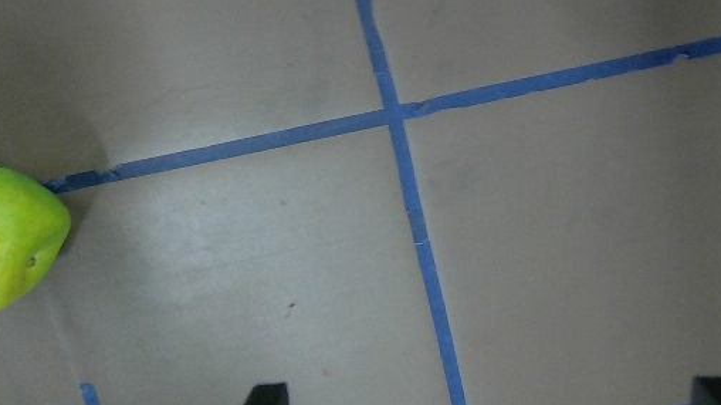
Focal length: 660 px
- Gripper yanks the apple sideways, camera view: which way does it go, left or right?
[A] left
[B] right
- [B] right
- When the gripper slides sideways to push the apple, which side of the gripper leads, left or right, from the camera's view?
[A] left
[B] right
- [A] left
